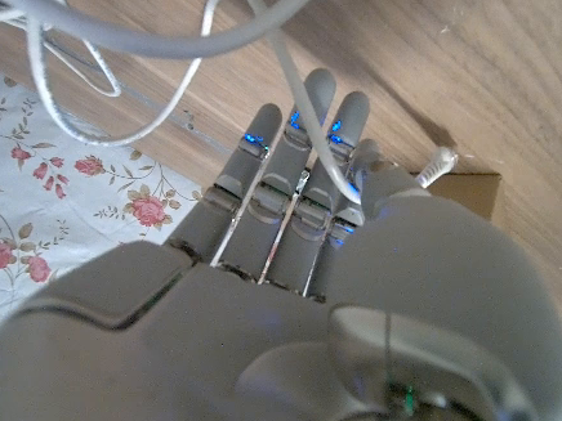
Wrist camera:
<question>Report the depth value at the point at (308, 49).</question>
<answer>0.173 m</answer>
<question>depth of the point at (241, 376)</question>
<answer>0.054 m</answer>
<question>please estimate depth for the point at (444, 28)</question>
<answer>0.129 m</answer>
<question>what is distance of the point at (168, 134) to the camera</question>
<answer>0.412 m</answer>
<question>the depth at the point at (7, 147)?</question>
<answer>0.508 m</answer>
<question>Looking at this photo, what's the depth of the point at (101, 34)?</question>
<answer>0.070 m</answer>
